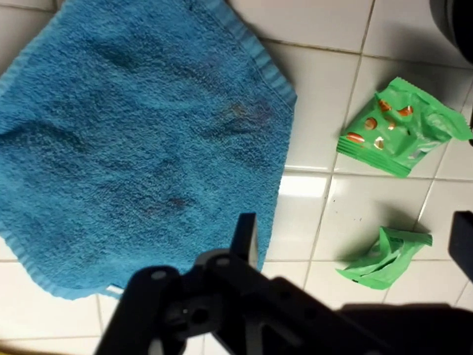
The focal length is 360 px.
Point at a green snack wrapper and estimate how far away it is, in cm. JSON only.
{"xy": [377, 269], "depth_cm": 39.2}
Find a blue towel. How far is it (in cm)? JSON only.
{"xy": [130, 121], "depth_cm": 28.1}
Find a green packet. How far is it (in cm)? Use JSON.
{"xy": [404, 124], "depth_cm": 30.7}
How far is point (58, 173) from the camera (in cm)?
27.8
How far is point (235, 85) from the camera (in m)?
0.290
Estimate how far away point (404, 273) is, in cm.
44.2
